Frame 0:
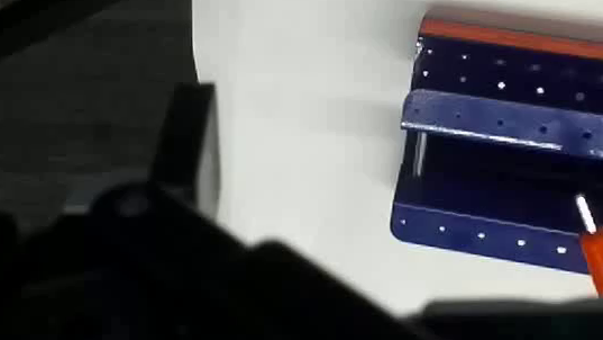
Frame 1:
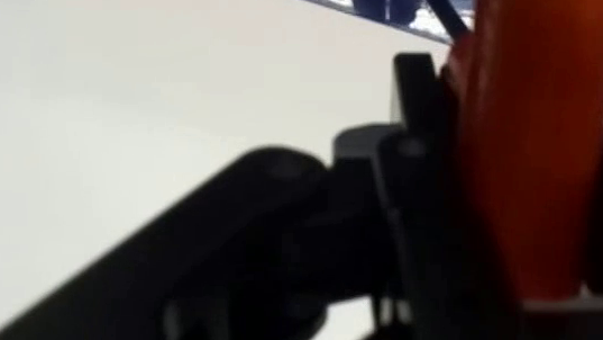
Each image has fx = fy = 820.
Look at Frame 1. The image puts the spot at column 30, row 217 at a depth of thirty-four centimetres.
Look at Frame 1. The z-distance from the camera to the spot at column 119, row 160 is thirty-two centimetres.
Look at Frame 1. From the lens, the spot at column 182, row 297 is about ten centimetres away.
